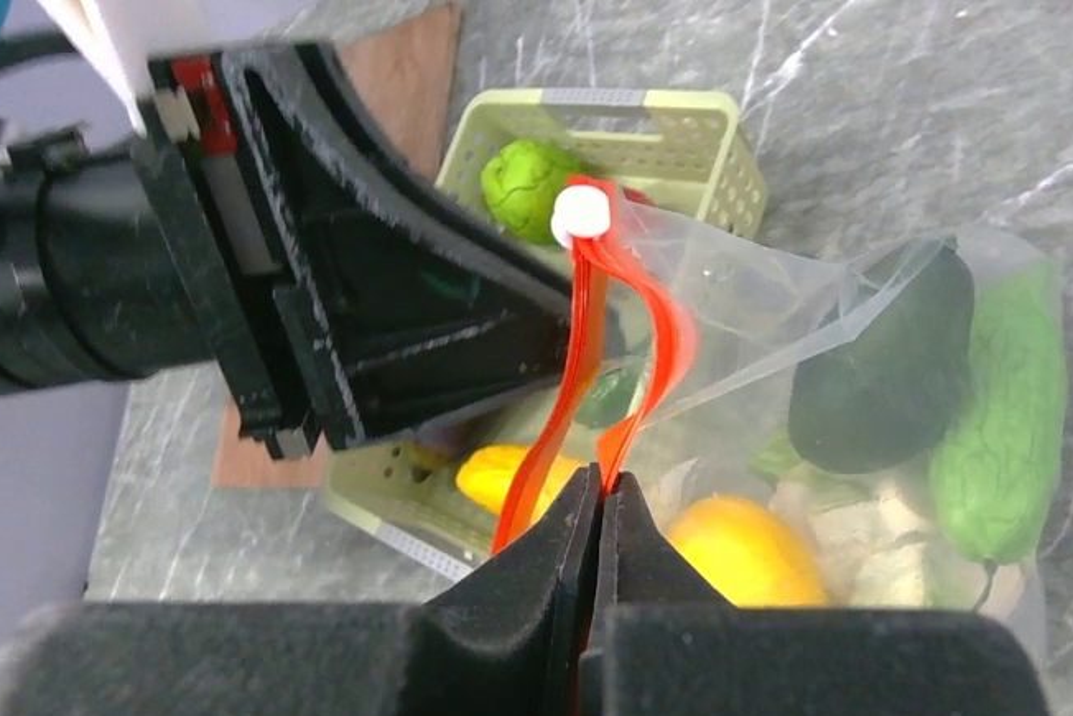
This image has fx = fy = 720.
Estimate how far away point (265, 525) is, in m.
0.607
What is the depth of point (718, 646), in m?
0.032
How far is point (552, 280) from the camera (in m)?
0.214
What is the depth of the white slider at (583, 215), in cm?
19.9
